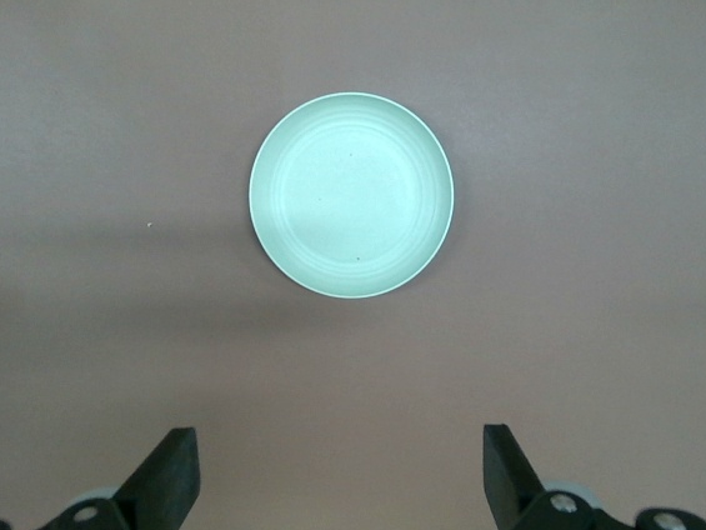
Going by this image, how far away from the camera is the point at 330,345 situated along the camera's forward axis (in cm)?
58.3

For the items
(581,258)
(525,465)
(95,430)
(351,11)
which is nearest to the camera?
(525,465)

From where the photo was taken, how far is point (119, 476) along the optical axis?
2.021ft

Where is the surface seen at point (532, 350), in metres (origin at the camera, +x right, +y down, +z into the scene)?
(0.219, 0.104, 0.580)

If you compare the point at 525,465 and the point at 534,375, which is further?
the point at 534,375

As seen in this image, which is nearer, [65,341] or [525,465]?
[525,465]

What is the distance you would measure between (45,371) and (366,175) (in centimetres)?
45.1

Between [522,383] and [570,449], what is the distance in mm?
112

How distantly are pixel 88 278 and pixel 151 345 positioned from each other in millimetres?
107

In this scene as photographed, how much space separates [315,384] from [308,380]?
0.034 feet

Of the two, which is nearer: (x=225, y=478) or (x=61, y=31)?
(x=61, y=31)

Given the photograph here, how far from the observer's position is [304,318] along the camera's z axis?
57.7 cm

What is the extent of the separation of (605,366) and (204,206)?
0.518 metres

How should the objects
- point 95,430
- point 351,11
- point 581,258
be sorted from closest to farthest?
1. point 351,11
2. point 581,258
3. point 95,430

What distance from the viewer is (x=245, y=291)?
0.573 m

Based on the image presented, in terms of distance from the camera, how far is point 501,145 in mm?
539

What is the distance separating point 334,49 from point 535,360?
0.432 metres

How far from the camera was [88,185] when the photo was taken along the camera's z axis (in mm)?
554

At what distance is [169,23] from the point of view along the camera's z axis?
1.712 ft

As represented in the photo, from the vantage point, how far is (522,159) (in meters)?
0.541

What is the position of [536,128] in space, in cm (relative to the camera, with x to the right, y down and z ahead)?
(20.8, -15.5, 53.5)

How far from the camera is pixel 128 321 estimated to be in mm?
581

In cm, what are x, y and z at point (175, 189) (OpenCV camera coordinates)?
(-20.0, -8.6, 55.3)
